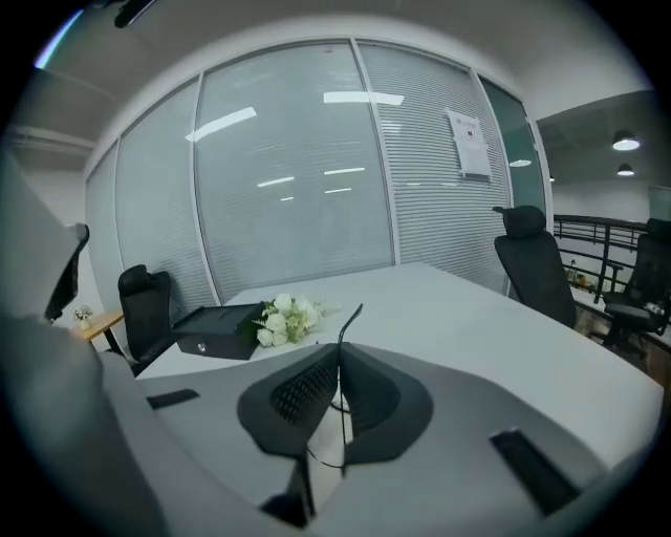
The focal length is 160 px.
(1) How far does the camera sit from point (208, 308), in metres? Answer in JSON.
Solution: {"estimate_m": 0.405}
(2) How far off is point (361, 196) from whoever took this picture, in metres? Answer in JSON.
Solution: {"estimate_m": 0.776}
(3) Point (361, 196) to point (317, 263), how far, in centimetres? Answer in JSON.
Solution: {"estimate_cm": 42.1}
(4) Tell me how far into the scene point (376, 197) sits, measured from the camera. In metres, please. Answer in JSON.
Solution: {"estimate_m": 0.782}
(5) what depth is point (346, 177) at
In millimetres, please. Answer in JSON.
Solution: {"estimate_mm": 750}
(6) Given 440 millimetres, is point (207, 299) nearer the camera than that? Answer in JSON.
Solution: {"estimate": false}
